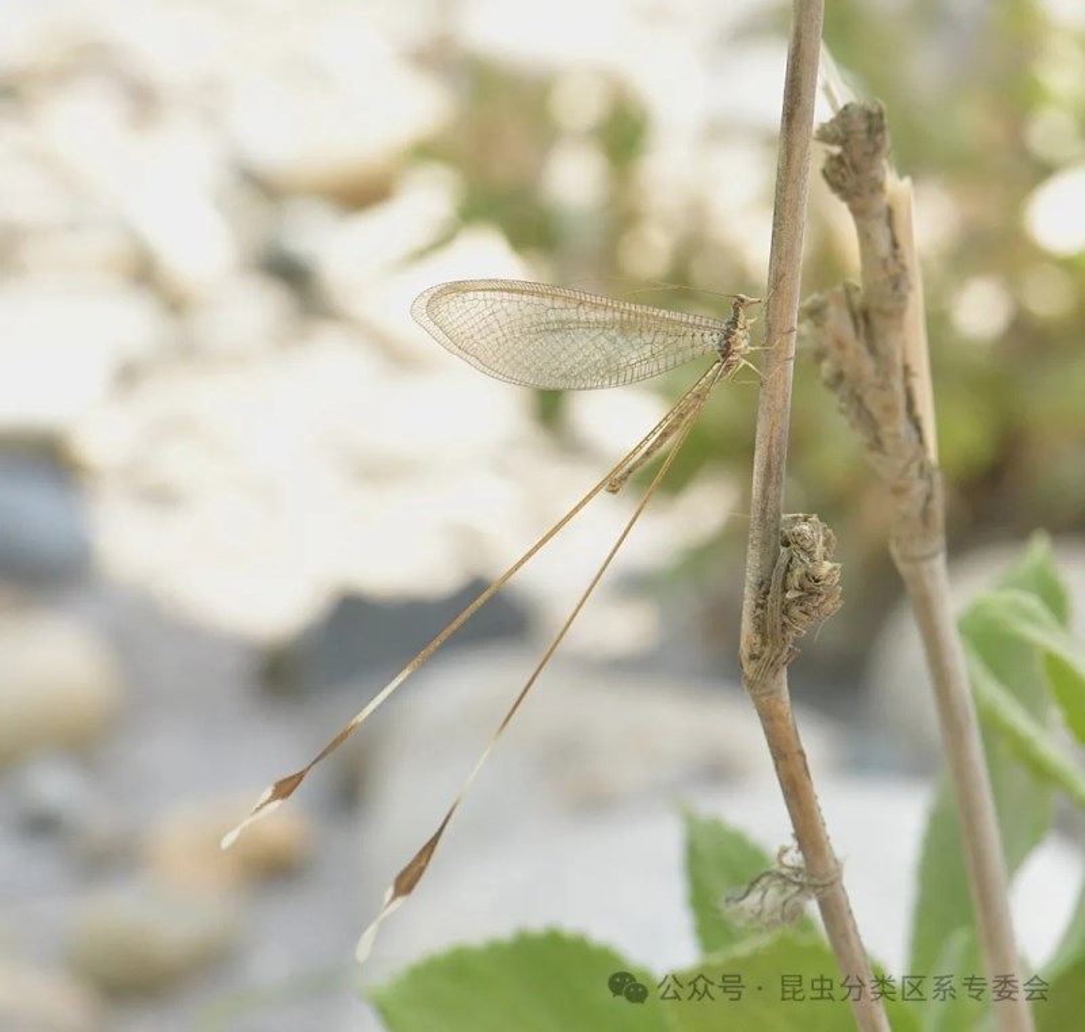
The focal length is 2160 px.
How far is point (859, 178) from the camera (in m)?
0.162
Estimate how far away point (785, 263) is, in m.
0.153
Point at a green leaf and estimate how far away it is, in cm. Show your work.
Position in the image: (1000, 742)
Opposite edges: (931, 970), (1044, 543)
Size in the image = √((1044 - 931)² + (970 - 543)²) = 442 px
Actual size ≈ 4.5 cm
Distance from the camera = focal length · actual size / size in the image = 2160 · 4.5 / 442 = 22.0 cm
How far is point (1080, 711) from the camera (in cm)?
19.3
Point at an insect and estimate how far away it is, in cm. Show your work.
Position in the image: (548, 361)
Opposite edges: (358, 958), (619, 301)
Size in the image = √((619 - 358)² + (958 - 301)²) = 707 px
Actual size ≈ 6.4 cm
Distance from the camera = focal length · actual size / size in the image = 2160 · 6.4 / 707 = 19.6 cm
